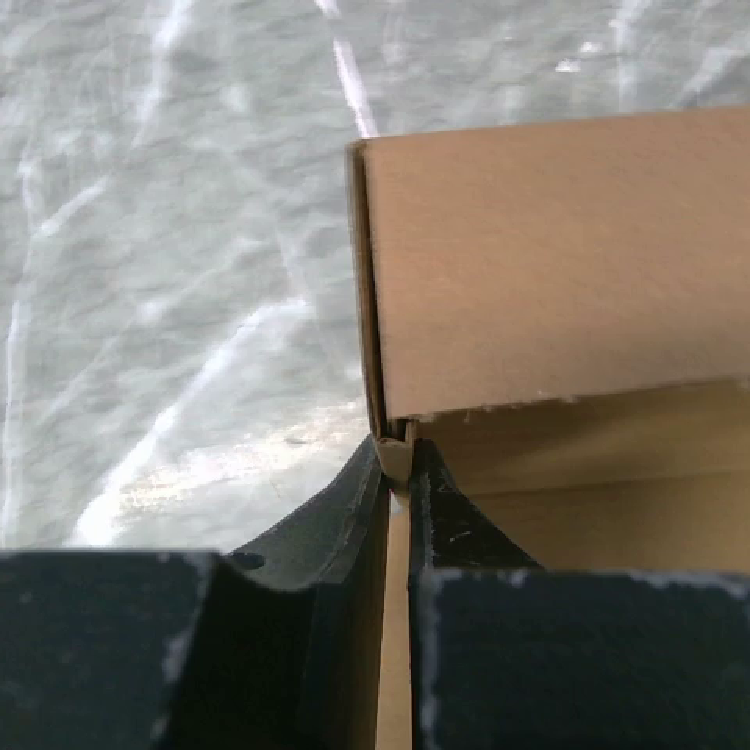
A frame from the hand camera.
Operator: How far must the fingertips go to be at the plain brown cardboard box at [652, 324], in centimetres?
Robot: ~7.5 centimeters
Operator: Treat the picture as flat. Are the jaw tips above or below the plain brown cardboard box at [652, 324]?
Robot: below
